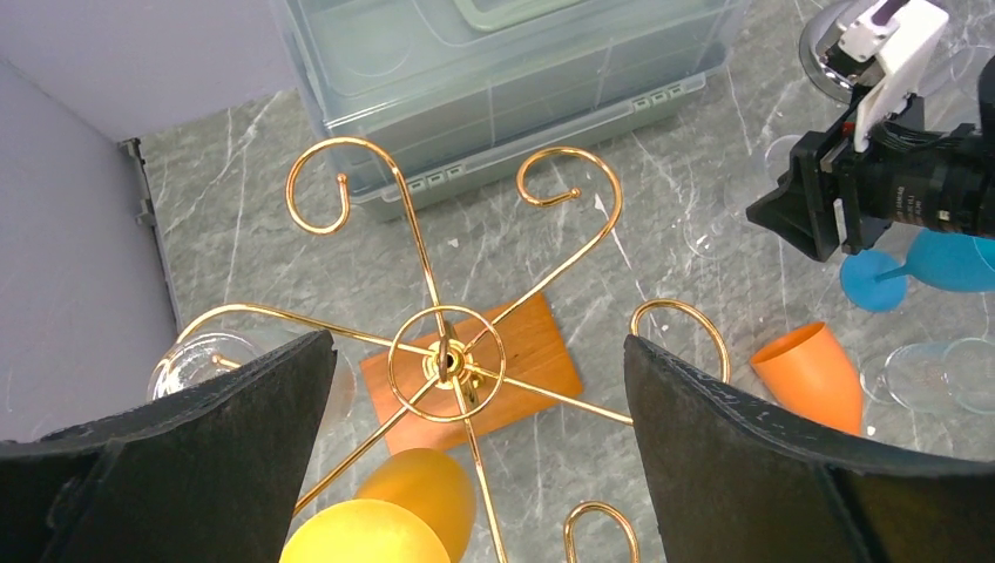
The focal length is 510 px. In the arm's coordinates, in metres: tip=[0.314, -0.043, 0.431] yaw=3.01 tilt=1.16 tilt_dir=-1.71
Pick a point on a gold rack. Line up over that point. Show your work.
Gold rack: at (458, 370)
Going straight down, the gripper lands at: (492, 403)
Error right in the picture ≈ -0.012 m
Error up in the picture ≈ 0.002 m
Picture right, in the arm's axes = (cos(yaw), sin(yaw)) = (cos(3.01), sin(3.01)) = (-0.991, 0.131)
Picture up, in the arm's axes = (-sin(yaw), cos(yaw)) = (-0.131, -0.991)
Move = error right · picture right + error up · picture up = -0.012 · (-0.991, 0.131) + 0.002 · (-0.131, -0.991) = (0.012, -0.004) m
Target = tip + move = (0.314, -0.043) + (0.012, -0.004) = (0.326, -0.047) m
Length of the move = √(0.012² + (-0.004)²) = 0.013 m
Lined up already (within 0.02 m)? 0.013 < 0.02, so yes
